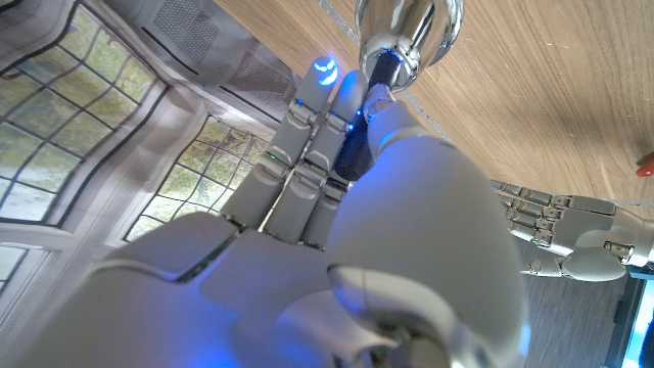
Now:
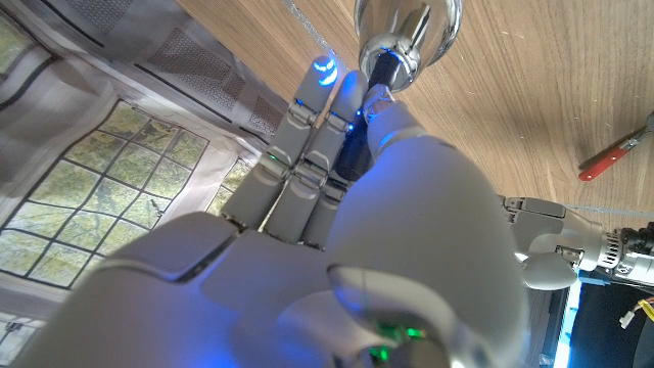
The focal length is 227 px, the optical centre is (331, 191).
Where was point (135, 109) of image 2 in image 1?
[219, 122]
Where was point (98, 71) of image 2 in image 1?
[195, 94]
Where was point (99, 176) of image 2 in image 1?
[199, 176]
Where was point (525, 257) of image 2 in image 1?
[570, 250]
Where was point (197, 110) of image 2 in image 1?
[264, 120]
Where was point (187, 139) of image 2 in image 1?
[258, 145]
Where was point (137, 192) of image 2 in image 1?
[224, 188]
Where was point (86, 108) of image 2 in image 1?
[188, 124]
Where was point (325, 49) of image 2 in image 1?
hidden
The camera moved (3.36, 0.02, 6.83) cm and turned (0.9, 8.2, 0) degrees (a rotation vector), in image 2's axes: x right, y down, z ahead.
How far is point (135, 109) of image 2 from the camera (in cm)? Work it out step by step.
Match in image 1: (219, 122)
Lens distortion: small
With the camera's turn undone = (219, 122) rotated by (-0.9, -8.2, 0) degrees = (176, 120)
Shift in x = 176 - 135 = 41 px
Pixels from centre = 176 - 331 = -155 px
Depth = (focal length * move right - pixels from centre * move ahead) / shift = (227 * 3.36 - (-155) * 6.83) / 41 = (762.72 - (-1058.65)) / 41 = 1821.37 / 41 = 44.4 cm
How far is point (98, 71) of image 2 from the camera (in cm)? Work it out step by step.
Match in image 1: (195, 94)
Lens distortion: small, but non-square pixels can throw off triangulation
Depth: about 41.1 cm
